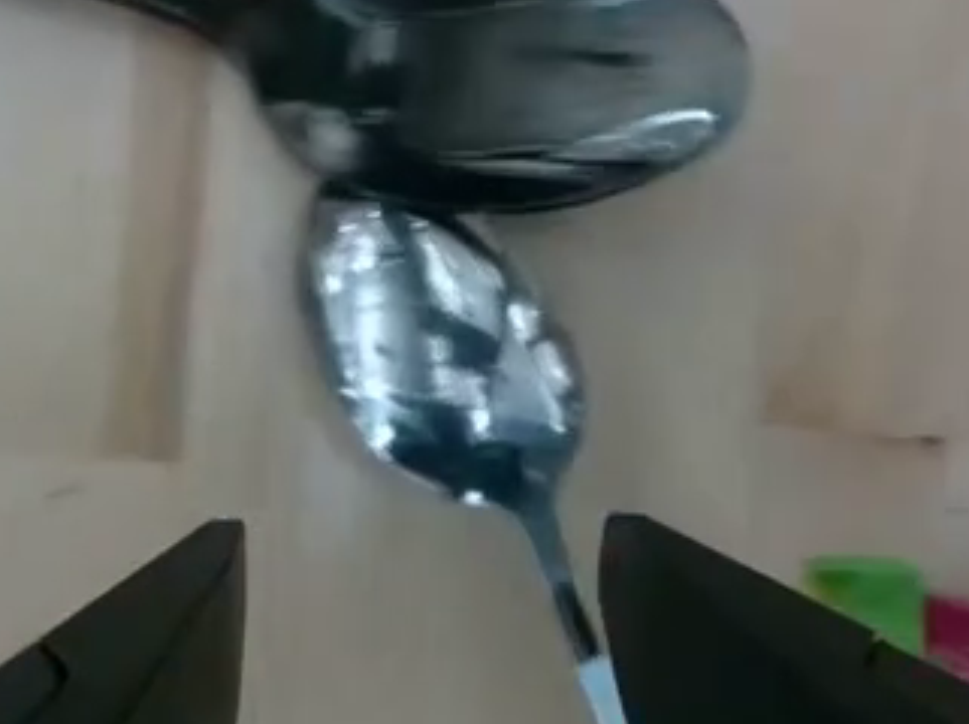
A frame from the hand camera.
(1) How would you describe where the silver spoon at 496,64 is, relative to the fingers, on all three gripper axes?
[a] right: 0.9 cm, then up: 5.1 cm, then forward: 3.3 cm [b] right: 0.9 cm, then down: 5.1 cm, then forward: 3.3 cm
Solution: [a] right: 0.9 cm, then up: 5.1 cm, then forward: 3.3 cm
